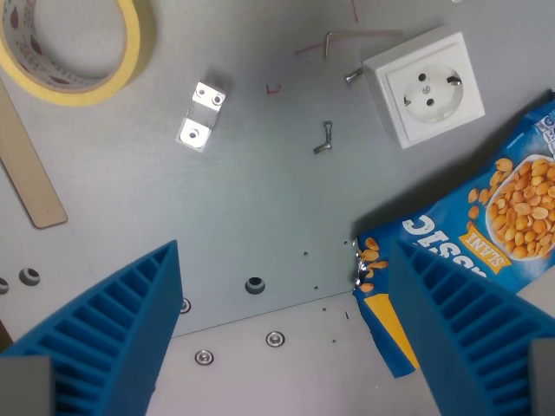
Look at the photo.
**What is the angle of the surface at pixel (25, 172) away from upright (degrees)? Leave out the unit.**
89

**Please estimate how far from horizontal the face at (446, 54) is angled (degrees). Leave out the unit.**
16

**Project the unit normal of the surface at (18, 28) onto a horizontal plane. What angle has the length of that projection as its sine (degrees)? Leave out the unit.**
88

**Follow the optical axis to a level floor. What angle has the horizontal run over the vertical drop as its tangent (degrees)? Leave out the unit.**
22

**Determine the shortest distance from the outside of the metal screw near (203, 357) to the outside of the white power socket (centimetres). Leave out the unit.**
26.7

